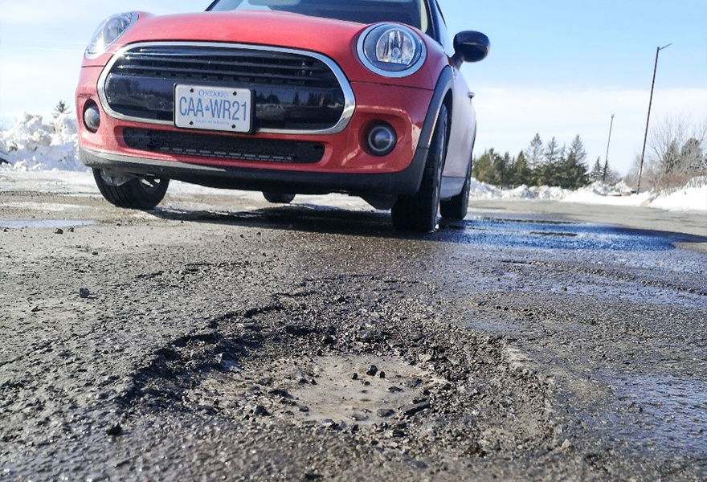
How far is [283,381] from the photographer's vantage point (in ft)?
3.80

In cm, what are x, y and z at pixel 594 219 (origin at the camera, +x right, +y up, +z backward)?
(255, 22, -701)

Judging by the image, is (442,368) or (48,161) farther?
(48,161)

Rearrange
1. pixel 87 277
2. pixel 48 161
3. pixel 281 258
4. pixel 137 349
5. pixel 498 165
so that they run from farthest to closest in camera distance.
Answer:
pixel 498 165, pixel 48 161, pixel 281 258, pixel 87 277, pixel 137 349

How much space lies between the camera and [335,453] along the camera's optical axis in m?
0.83

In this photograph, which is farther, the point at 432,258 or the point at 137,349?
the point at 432,258

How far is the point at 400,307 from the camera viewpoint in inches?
69.4

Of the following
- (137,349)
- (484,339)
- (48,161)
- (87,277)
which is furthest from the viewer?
(48,161)

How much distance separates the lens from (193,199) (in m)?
5.60

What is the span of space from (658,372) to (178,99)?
2570 millimetres

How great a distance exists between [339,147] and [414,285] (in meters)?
1.28

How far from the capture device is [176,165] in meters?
3.30

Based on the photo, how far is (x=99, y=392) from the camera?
3.24ft

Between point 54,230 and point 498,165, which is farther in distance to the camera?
point 498,165

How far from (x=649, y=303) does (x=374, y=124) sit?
161cm

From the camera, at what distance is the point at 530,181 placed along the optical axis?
77.6m

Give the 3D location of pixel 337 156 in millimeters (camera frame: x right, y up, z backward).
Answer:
(-79, 407, -3191)

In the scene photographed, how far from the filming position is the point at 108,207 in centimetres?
433

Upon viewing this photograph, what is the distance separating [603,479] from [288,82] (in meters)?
2.64

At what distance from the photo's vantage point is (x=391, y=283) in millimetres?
2094

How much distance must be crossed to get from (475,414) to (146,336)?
0.66 metres

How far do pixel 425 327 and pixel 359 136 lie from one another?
1768mm

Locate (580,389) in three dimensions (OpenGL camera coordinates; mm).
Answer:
(395, -258, -1156)
